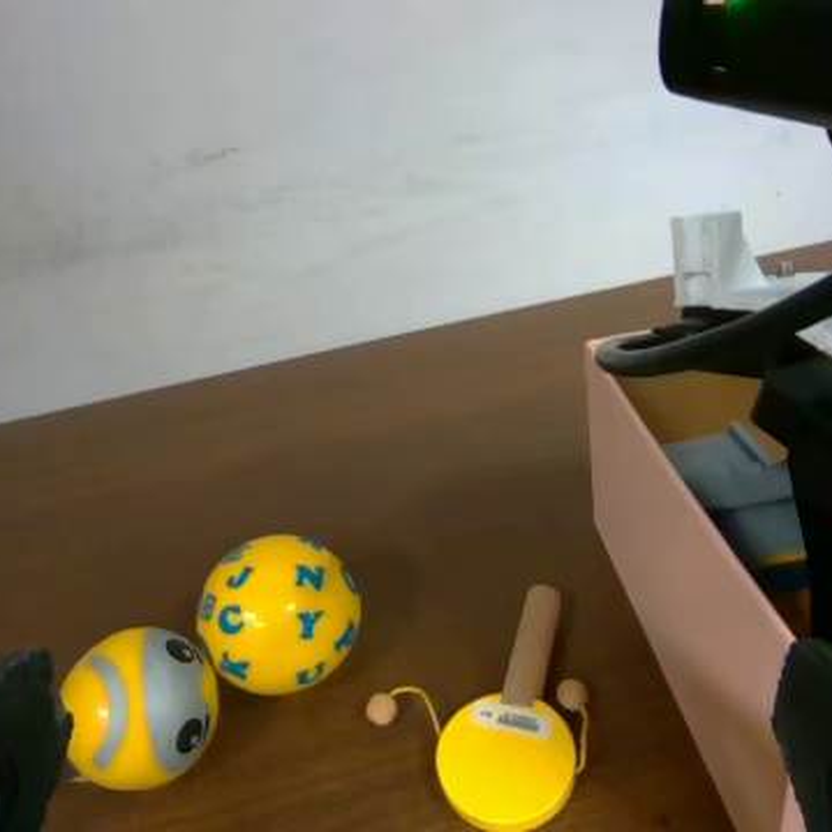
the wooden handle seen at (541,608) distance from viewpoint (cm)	31.4
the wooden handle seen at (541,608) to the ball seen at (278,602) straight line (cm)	10.9
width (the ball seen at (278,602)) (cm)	6.2
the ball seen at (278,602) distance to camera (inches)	11.1
